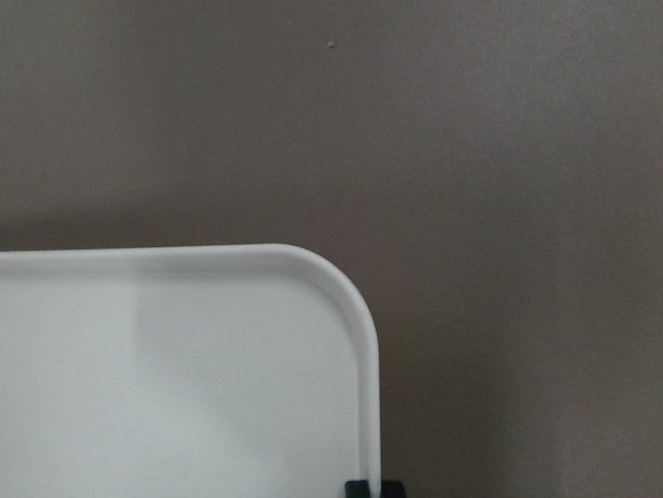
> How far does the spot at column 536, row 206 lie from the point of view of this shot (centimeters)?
Maybe 19.4 cm.
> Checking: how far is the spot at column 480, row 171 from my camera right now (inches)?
Maybe 7.8 in.
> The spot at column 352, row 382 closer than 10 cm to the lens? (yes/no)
No
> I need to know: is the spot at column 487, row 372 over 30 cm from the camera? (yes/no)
No
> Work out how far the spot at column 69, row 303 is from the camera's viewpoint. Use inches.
Around 7.5 in.
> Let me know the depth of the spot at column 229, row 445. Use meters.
It's 0.175 m away.
